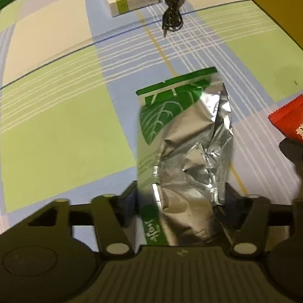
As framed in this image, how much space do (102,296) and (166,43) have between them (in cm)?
24.7

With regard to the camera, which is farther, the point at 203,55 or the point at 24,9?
the point at 24,9

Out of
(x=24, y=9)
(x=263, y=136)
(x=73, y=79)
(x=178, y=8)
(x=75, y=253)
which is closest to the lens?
(x=75, y=253)

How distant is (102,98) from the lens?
0.698ft

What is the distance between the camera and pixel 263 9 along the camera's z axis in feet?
0.791

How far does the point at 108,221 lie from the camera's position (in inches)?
3.22

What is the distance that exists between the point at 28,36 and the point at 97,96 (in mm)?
203

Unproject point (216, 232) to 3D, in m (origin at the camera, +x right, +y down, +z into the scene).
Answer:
(0.037, 0.048, 0.117)

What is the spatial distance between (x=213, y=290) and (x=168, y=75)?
20.3 cm

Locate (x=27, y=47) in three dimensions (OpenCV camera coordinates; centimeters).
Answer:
(-19.5, -14.9, 26.4)

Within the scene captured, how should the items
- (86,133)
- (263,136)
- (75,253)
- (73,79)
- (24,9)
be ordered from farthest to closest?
(24,9) → (73,79) → (86,133) → (263,136) → (75,253)

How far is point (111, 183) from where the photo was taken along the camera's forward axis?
0.589 ft

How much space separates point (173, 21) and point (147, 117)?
0.175m

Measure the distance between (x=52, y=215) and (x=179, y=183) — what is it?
73mm

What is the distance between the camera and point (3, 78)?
0.249m

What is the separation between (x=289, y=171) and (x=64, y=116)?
0.221 meters

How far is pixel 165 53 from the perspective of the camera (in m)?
0.225

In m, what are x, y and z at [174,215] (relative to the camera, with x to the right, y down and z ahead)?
(0.012, 0.036, 0.119)

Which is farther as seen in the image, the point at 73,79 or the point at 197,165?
the point at 73,79

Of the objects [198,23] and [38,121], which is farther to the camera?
[198,23]

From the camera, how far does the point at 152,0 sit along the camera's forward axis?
0.834 ft

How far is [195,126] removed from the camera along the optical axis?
0.442ft

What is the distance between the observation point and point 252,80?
199mm
